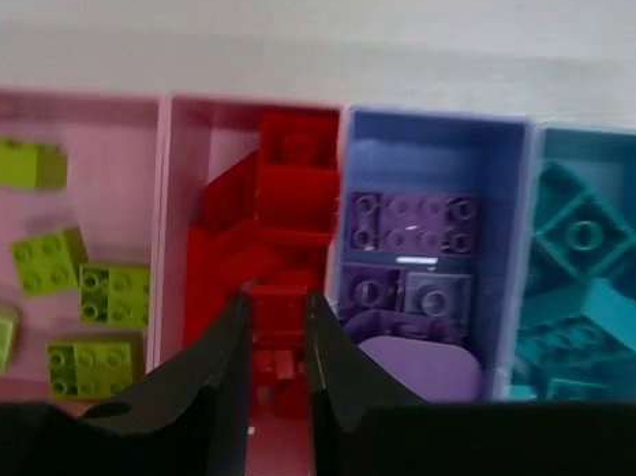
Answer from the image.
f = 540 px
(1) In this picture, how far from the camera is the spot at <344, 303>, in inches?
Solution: 10.7 inches
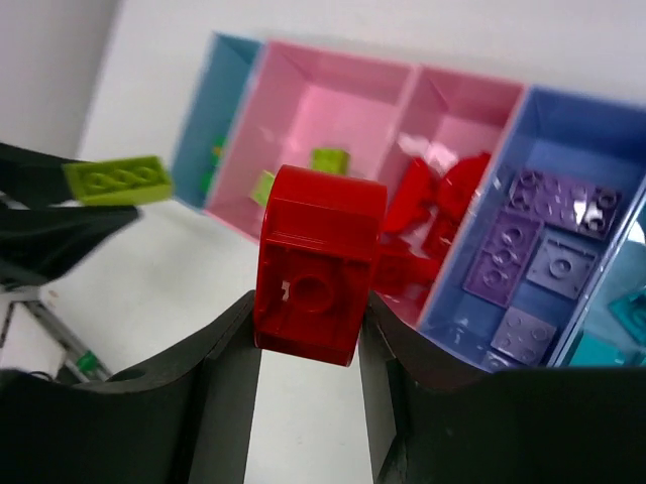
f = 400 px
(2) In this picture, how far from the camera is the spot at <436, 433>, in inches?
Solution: 2.0 inches
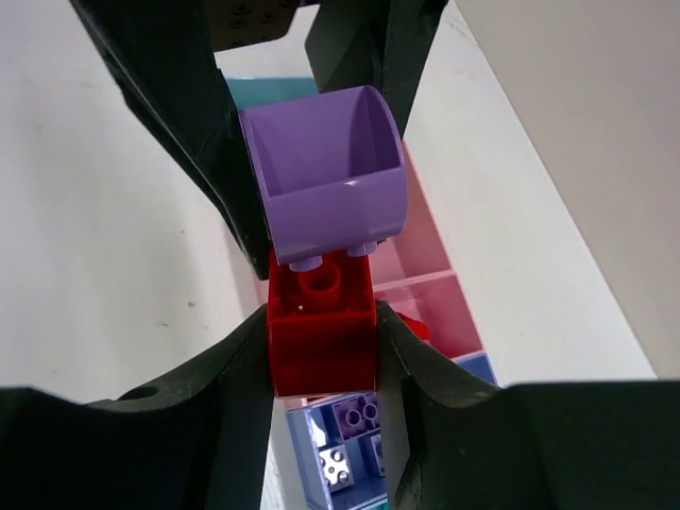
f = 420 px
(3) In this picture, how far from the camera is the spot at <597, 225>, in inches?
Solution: 20.4 inches
